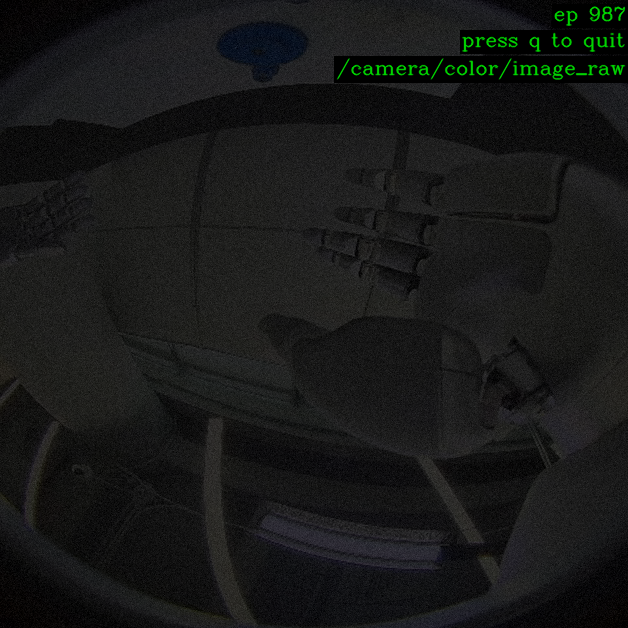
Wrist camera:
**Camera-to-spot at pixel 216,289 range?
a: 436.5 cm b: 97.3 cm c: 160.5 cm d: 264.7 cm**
b: 97.3 cm

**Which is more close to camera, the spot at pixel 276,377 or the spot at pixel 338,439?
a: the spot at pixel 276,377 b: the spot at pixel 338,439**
b: the spot at pixel 338,439

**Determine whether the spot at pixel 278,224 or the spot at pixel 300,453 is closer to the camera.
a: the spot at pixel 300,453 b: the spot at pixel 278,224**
b: the spot at pixel 278,224

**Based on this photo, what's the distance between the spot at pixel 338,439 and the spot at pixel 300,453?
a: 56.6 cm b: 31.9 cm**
b: 31.9 cm

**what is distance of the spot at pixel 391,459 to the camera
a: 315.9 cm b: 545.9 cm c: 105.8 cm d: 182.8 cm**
c: 105.8 cm

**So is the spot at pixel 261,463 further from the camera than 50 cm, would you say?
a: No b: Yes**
b: Yes

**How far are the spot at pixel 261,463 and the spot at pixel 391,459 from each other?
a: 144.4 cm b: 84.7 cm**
b: 84.7 cm

